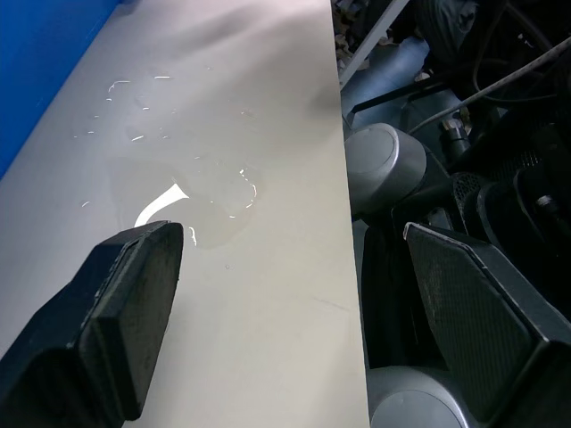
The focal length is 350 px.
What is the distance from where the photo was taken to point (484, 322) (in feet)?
0.211

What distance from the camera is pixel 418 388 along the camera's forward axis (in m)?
0.222

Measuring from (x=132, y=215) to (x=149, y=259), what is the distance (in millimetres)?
108

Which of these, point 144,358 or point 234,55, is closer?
point 144,358

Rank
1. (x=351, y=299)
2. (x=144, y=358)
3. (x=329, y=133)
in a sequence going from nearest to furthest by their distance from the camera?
1. (x=144, y=358)
2. (x=351, y=299)
3. (x=329, y=133)

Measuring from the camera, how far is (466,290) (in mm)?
70

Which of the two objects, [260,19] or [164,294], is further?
[260,19]

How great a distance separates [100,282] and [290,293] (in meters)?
0.113

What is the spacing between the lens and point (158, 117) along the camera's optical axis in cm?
21.1

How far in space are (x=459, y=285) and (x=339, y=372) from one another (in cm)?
9.6

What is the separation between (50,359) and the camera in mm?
52

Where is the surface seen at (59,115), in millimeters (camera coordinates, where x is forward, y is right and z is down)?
(189, -122, -52)

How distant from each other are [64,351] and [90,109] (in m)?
0.184

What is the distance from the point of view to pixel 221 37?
27.2 centimetres

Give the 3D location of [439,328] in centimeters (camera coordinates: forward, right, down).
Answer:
(8.1, 3.6, 2.7)

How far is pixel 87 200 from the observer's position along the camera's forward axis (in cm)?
16.8

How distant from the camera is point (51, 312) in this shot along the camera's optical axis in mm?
56

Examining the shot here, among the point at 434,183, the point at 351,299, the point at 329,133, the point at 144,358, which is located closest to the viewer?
the point at 144,358

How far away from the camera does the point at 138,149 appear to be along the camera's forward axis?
194mm

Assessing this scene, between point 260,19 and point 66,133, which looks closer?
point 66,133

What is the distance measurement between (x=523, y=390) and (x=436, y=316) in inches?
1.00

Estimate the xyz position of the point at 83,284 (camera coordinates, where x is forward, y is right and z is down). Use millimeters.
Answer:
(60, -35, 13)

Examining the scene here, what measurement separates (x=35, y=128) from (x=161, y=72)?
0.288ft
